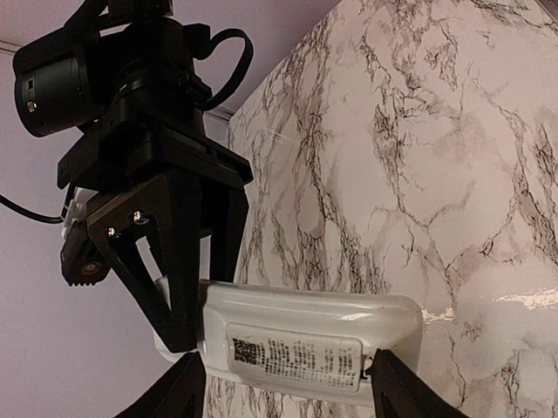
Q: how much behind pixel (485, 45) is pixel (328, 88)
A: 8.2 in
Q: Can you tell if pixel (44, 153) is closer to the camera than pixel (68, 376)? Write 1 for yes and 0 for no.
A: 0
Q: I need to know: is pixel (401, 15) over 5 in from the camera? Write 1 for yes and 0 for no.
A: 1
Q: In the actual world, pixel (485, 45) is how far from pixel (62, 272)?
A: 15.5 in
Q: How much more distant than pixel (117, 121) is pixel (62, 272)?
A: 2.5 in
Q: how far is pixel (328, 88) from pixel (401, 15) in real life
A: 6.0 in
